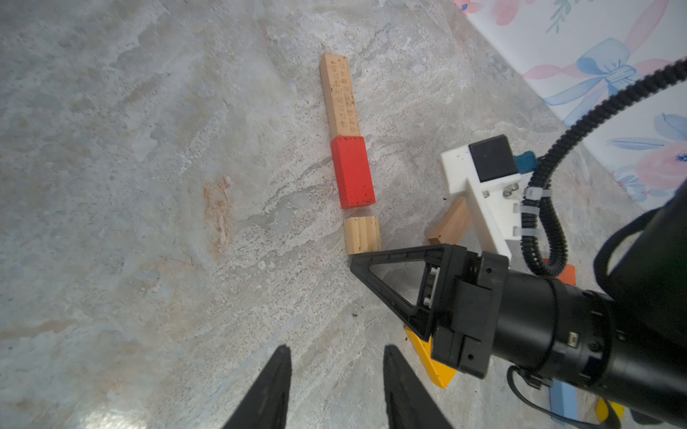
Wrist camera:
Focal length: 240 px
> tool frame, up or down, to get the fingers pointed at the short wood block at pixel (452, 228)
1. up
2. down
2. down
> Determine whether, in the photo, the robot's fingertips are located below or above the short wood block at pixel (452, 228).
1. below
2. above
1. below
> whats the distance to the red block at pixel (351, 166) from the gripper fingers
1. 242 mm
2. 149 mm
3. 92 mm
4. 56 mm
2. 149 mm
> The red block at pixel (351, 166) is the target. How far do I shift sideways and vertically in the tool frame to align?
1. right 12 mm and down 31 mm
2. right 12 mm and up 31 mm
2. right 12 mm and up 31 mm
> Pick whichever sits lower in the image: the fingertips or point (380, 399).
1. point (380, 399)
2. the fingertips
1. point (380, 399)
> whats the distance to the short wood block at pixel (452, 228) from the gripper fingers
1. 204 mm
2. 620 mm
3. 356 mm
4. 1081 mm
1. 204 mm
